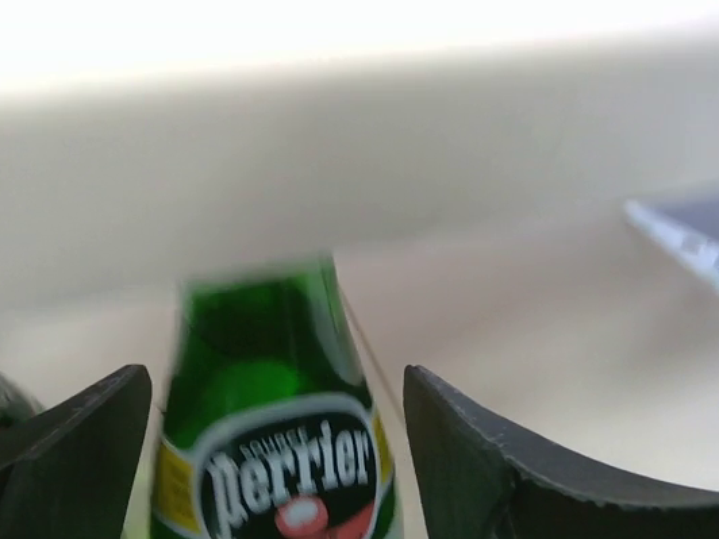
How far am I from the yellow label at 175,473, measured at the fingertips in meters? 0.053 m
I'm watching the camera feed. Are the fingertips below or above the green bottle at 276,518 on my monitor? above
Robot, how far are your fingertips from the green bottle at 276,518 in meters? 0.056 m
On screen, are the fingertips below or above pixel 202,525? above
